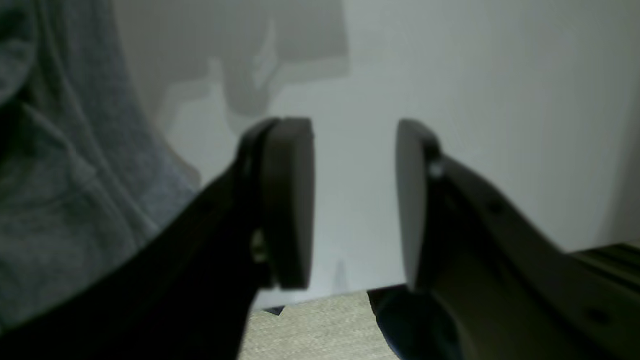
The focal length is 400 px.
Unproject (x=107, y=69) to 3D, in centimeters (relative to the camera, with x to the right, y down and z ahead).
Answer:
(-8.6, -4.5, 16.8)

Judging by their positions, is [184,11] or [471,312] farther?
[184,11]

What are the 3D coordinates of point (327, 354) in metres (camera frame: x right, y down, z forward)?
(0.022, 0.454, 1.032)

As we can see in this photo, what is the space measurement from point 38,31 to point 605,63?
0.282 m

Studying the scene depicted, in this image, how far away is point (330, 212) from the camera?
20.0cm

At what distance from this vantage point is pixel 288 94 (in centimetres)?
18.6

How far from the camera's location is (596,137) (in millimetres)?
226

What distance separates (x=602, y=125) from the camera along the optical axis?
0.738 ft

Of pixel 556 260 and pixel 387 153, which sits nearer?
pixel 556 260

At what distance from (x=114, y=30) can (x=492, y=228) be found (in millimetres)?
166

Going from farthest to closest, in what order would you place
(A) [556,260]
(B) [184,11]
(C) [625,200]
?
(C) [625,200], (B) [184,11], (A) [556,260]

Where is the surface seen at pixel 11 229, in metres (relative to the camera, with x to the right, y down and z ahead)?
(-0.124, 0.020, 0.171)

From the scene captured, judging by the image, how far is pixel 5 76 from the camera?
15.9 cm

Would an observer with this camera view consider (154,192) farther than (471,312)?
Yes

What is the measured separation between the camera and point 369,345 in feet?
3.466

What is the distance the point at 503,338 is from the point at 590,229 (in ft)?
0.724

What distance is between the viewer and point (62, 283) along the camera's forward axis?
0.177 meters

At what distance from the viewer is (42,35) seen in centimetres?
16.1

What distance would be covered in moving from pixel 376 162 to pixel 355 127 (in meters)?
0.021

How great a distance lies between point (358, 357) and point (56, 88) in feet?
3.434

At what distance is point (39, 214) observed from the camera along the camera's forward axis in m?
0.172

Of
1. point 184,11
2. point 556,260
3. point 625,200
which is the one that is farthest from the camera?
point 625,200

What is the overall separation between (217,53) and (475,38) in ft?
0.423
